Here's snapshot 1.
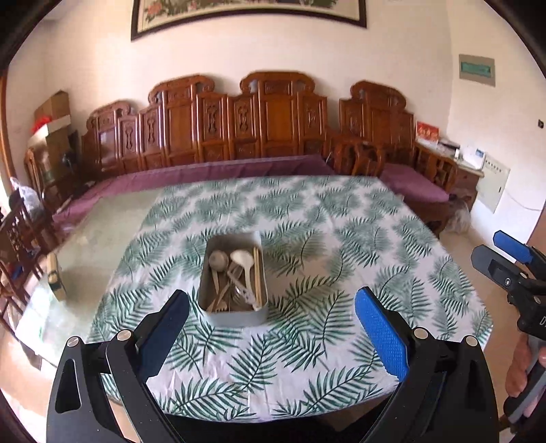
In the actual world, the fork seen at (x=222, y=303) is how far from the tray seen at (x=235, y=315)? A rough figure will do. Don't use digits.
seven centimetres
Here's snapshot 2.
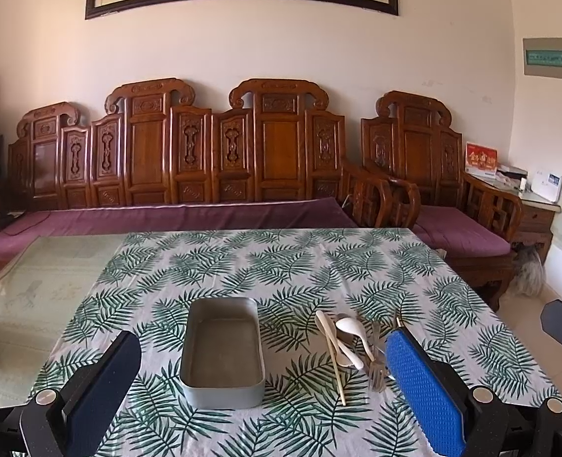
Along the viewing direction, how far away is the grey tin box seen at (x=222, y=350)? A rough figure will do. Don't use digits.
forty-nine centimetres
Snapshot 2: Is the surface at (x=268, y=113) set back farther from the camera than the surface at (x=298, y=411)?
yes
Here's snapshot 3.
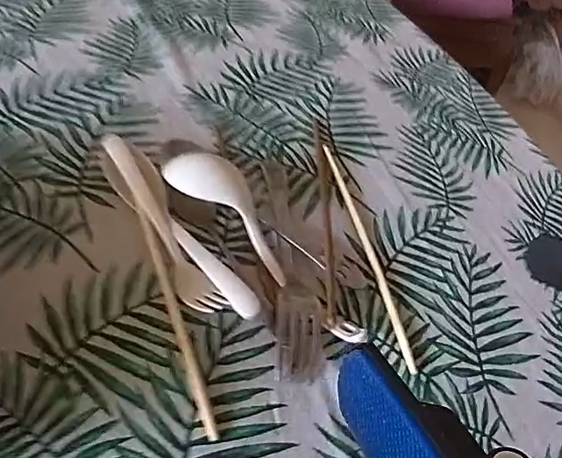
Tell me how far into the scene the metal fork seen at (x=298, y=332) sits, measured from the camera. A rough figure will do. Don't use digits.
thirty-one centimetres
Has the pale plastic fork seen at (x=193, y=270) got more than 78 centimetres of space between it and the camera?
no
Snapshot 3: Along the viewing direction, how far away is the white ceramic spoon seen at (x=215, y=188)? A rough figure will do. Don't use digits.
thirty-three centimetres
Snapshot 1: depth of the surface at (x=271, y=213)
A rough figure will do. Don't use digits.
sixty-four centimetres
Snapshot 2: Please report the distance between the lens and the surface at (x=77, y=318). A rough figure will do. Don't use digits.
fifty-two centimetres
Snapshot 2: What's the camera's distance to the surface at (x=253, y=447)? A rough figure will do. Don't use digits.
thirty-two centimetres
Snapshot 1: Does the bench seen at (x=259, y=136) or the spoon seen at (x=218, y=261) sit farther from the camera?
the bench
